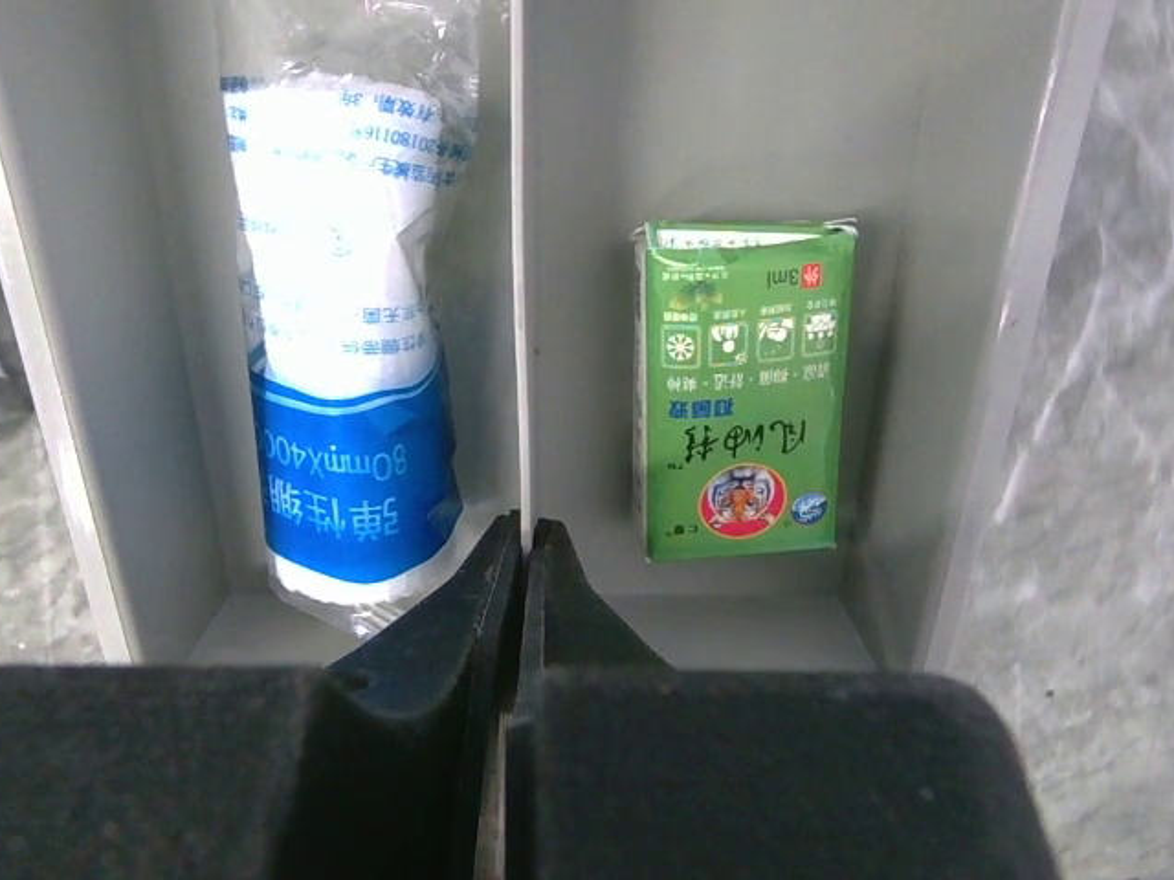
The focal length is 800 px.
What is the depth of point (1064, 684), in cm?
26.6
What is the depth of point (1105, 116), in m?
0.24
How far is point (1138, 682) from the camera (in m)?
0.26
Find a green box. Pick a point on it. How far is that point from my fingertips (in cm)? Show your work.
Where the fingertips would meet: at (528, 536), depth ≈ 14.9 cm
Green box: at (740, 385), depth ≈ 13.8 cm
Ahead = object depth - fingertip depth = 13.8 - 14.9 = -1.1 cm
Right of the fingertips ≈ 3.7 cm
Down from the fingertips ≈ -2.7 cm
Total distance = √(ahead² + right² + down²) = √((-1.1)² + 3.7² + (-2.7)²) = 4.7 cm
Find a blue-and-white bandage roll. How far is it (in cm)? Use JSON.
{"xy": [356, 330], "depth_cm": 11.2}
